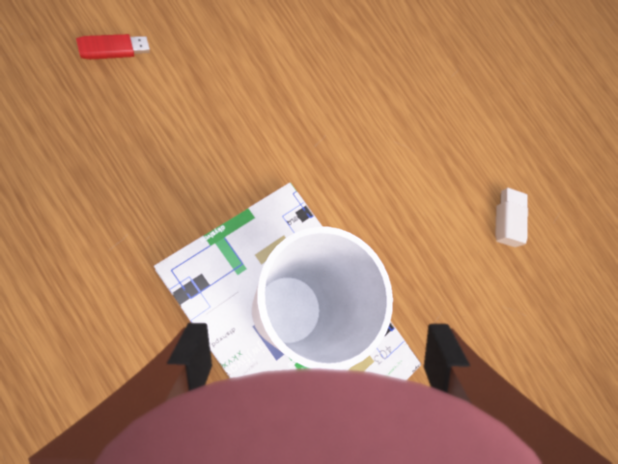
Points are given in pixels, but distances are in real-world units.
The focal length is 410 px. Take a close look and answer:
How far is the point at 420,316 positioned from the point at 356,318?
115 millimetres

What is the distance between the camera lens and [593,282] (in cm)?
39.9

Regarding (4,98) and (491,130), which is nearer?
(4,98)

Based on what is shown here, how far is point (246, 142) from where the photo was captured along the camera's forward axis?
0.329 meters

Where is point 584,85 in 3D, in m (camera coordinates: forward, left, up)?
(0.476, -0.323, 0.172)

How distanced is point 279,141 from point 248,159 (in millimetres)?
32

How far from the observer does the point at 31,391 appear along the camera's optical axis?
0.244 metres

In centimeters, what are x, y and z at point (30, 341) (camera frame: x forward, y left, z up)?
(25.1, 17.2, -6.8)

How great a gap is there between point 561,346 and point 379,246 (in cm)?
19.4

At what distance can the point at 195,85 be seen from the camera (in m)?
0.329

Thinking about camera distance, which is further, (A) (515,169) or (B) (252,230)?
(A) (515,169)

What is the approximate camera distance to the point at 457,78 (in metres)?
0.418

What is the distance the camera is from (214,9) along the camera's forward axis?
35.4 cm

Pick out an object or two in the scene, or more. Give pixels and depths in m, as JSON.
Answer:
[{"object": "USB stick", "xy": [111, 46], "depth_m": 0.309}, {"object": "cup", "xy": [323, 299], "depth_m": 0.284}, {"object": "plug", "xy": [512, 218], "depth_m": 0.369}]

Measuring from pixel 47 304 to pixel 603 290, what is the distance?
478 millimetres

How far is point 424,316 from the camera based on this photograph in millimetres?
335

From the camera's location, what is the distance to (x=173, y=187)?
0.302 metres
